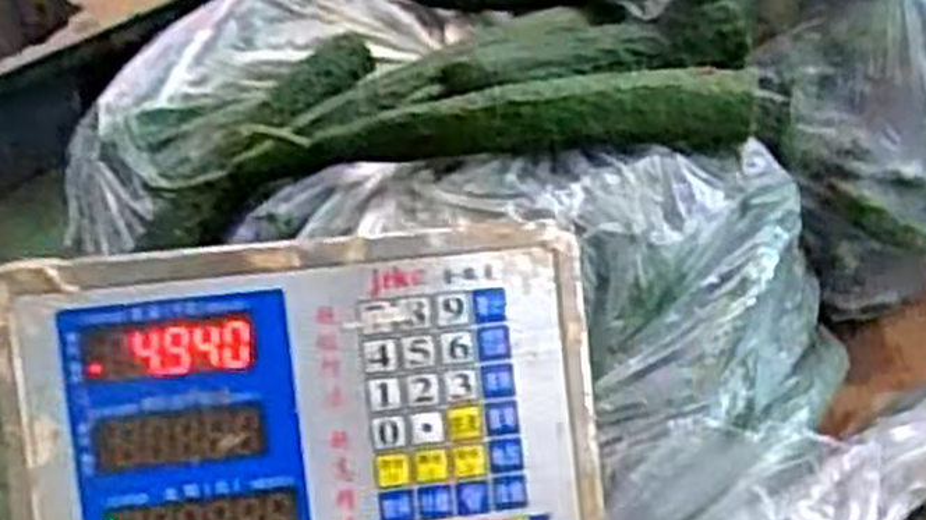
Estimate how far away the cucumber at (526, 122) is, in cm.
62.7
